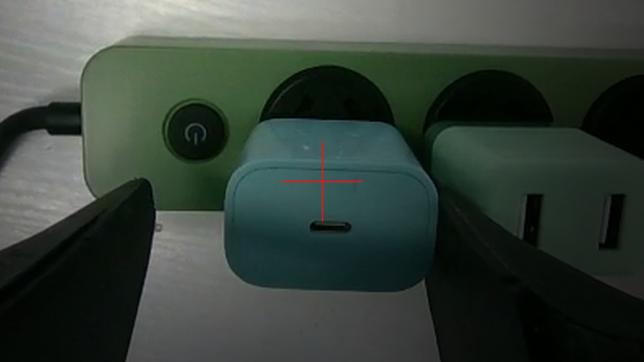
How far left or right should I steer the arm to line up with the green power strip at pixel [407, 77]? Right: 0.031 m.
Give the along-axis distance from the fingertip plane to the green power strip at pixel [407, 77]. Around 0.033 m.
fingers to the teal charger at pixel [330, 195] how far Around 0.029 m.
